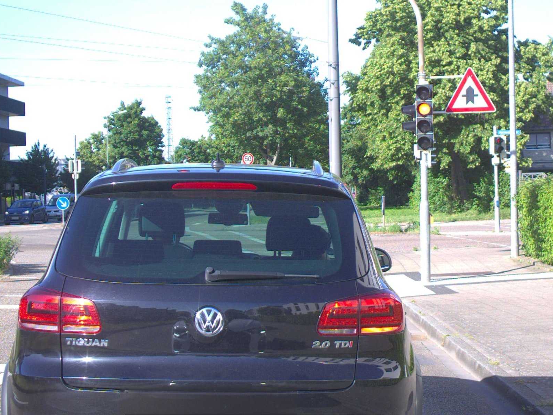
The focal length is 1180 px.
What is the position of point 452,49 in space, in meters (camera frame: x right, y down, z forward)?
(7.23, -6.44, 48.62)

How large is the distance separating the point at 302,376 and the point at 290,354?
3.8 inches

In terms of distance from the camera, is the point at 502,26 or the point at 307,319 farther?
the point at 502,26

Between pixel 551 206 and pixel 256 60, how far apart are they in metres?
47.3

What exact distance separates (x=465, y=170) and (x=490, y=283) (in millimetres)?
33196

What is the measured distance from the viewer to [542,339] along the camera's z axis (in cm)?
1169

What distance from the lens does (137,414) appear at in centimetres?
466

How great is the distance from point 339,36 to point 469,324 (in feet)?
129

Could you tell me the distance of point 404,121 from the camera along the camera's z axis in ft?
162

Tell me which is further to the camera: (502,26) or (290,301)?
(502,26)

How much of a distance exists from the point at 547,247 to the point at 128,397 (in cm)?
1816

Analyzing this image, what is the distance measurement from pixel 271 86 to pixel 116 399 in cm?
6211

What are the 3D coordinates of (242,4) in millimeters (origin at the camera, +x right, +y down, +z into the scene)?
(-1973, -11696, 68806)

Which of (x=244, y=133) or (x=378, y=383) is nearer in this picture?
(x=378, y=383)

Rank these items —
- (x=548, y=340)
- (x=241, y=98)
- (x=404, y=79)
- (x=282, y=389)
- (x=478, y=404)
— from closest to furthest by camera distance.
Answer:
(x=282, y=389) < (x=478, y=404) < (x=548, y=340) < (x=404, y=79) < (x=241, y=98)

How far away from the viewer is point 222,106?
6728 cm

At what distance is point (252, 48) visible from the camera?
69.6 m

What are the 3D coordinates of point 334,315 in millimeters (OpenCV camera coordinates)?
(232, 426, 4717)

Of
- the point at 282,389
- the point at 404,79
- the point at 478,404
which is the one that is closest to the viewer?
the point at 282,389

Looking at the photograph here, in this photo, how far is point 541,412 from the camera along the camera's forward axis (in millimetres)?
8006

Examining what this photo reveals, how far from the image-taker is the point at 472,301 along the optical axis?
1560 centimetres

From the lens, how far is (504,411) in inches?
339

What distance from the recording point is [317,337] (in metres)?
4.69
